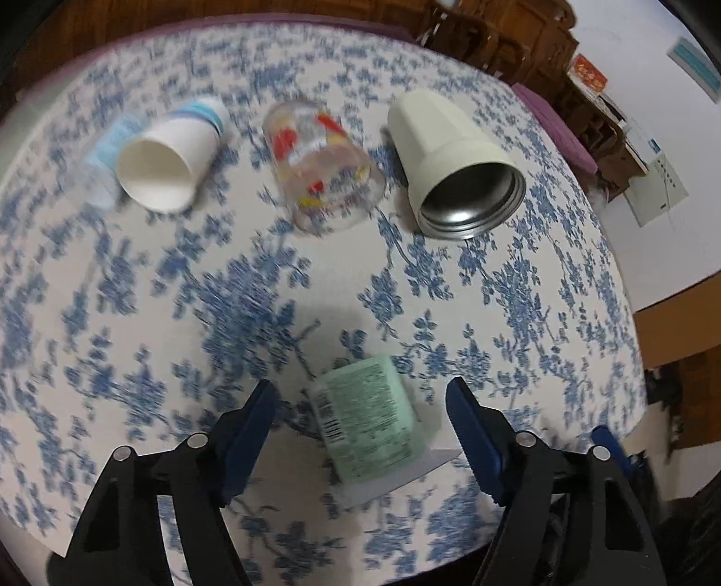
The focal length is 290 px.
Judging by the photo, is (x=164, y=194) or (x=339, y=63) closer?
(x=164, y=194)

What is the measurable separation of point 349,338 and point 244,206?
0.410 ft

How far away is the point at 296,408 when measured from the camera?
15.6 cm

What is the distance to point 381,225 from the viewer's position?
0.222 metres

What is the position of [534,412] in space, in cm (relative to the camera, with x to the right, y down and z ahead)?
(15.1, 10.2, 19.9)

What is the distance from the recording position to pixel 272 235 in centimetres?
19.3

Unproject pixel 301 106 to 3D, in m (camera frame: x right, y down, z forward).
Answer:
(-0.044, -0.139, 0.177)

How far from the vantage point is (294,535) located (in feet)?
0.405

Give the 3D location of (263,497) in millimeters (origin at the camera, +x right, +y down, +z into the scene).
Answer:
(-58, 119, 129)

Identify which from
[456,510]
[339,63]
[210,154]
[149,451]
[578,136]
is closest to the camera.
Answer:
[149,451]

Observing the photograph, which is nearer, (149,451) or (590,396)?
(149,451)

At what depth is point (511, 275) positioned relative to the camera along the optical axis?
0.802 ft

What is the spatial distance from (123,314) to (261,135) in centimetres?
19.3

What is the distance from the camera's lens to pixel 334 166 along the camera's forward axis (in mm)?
159

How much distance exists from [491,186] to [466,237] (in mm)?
52

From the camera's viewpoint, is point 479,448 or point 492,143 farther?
point 492,143

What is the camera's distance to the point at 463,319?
0.210 m

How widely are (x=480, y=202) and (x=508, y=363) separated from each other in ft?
0.462

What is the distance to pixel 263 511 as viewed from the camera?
0.125 metres

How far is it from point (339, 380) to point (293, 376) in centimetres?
4.9

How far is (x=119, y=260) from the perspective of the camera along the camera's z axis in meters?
0.153

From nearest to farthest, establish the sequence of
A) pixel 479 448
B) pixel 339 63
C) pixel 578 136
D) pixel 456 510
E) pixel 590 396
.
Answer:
1. pixel 479 448
2. pixel 456 510
3. pixel 590 396
4. pixel 339 63
5. pixel 578 136

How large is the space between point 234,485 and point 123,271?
174 mm
